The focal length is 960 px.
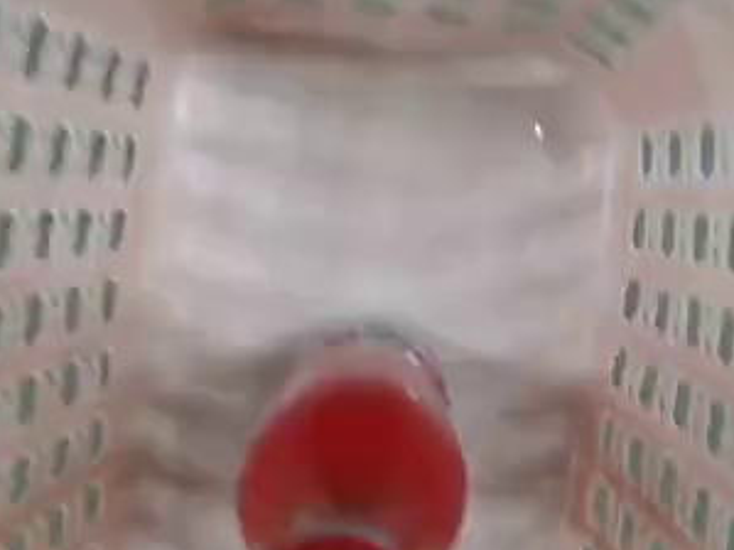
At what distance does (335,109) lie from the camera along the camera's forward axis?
1.021ft

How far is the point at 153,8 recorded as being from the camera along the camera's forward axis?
270 millimetres

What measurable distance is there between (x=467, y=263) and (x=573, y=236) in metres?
0.036

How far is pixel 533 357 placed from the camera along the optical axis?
0.318m

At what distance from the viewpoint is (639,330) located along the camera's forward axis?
0.286 metres

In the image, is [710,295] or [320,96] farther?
[320,96]

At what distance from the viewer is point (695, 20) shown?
22.3 cm

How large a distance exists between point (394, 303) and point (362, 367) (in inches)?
3.22

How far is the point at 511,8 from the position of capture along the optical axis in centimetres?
26.9

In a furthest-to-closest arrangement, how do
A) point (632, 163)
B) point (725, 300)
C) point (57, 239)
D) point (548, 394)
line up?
1. point (548, 394)
2. point (632, 163)
3. point (57, 239)
4. point (725, 300)

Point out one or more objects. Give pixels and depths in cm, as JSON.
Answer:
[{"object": "Pepsi", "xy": [357, 467], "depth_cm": 18.5}]

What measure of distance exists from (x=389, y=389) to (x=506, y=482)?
0.129m

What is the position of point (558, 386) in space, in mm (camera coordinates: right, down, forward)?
(65, 38, 319)

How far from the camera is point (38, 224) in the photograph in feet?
0.796

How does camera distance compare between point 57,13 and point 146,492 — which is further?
point 146,492

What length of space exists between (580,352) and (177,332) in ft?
0.442

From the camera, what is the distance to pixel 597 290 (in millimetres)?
314

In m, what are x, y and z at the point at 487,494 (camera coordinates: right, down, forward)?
(0.042, 0.076, 0.324)
